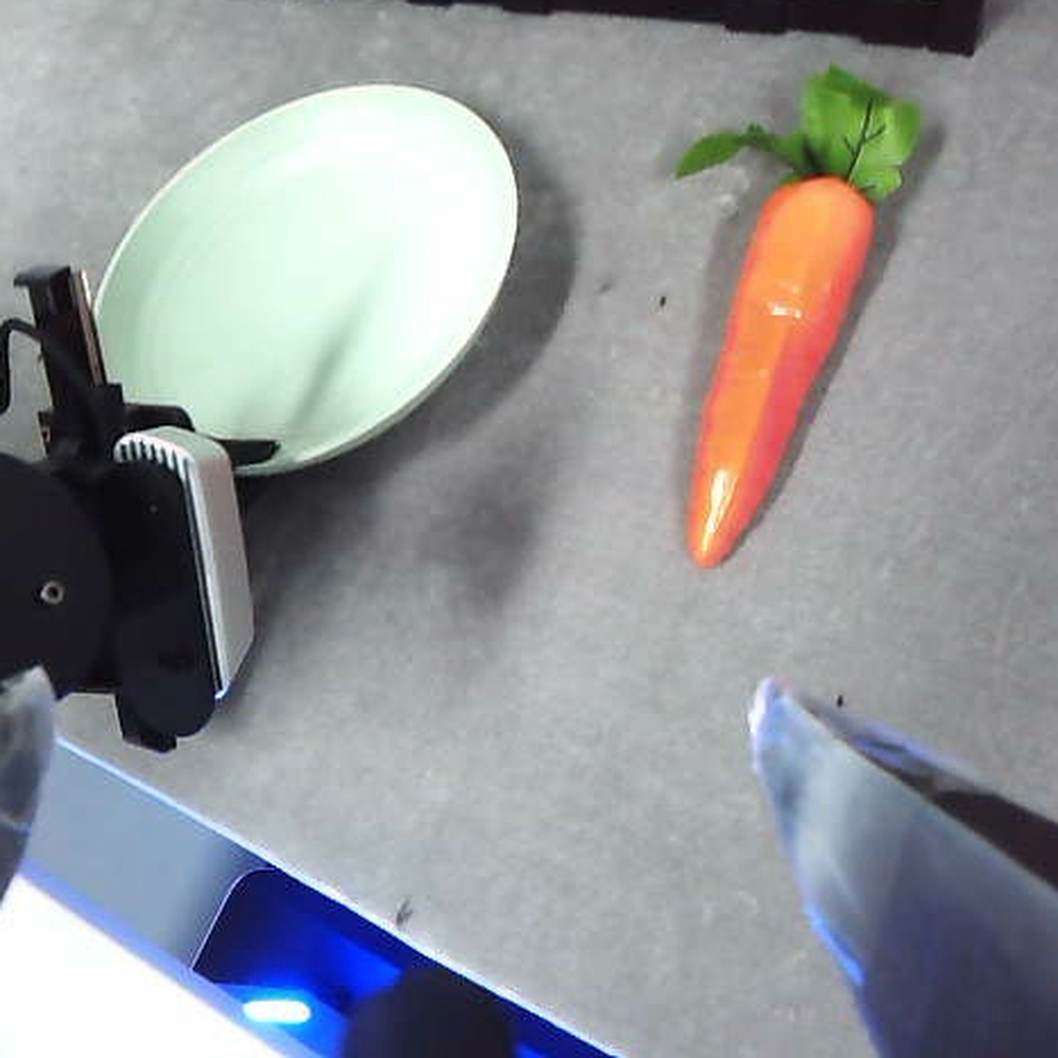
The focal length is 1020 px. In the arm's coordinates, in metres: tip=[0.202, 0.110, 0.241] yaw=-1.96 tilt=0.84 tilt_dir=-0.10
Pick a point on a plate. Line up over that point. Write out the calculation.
Plate: at (325, 252)
Going straight down, the gripper lands at: (621, 872)
Gap right in the image ≈ -0.112 m
Gap up in the image ≈ 0.270 m
Image right, in the arm's axes = (cos(yaw), sin(yaw)) = (cos(-1.96), sin(-1.96)) = (-0.379, -0.925)
Image up, in the arm's axes = (-sin(yaw), cos(yaw)) = (0.925, -0.379)
Move = gap right × image right + gap up × image up = -0.112 × (-0.379, -0.925) + 0.270 × (0.925, -0.379) = (0.292, 0.001) m
Target = tip + move = (0.202, 0.110) + (0.292, 0.001) = (0.494, 0.111) m
Distance to move = √(0.292² + 0.001²) = 0.292 m
Already lined up (within 0.02 m)? 0.292 ≥ 0.02, so no
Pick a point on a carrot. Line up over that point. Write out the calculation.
Carrot: at (780, 356)
Going straight down, the gripper lands at: (621, 872)
Gap right in the image ≈ 0.071 m
Gap up in the image ≈ 0.162 m
Image right, in the arm's axes = (cos(yaw), sin(yaw)) = (cos(-1.96), sin(-1.96)) = (-0.379, -0.925)
Image up, in the arm's axes = (-sin(yaw), cos(yaw)) = (0.925, -0.379)
Move = gap right × image right + gap up × image up = 0.071 × (-0.379, -0.925) + 0.162 × (0.925, -0.379) = (0.123, -0.127) m
Target = tip + move = (0.202, 0.110) + (0.123, -0.127) = (0.325, -0.017) m
Distance to move = √(0.123² + (-0.127)²) = 0.177 m
Already lined up (within 0.02 m)? 0.177 ≥ 0.02, so no
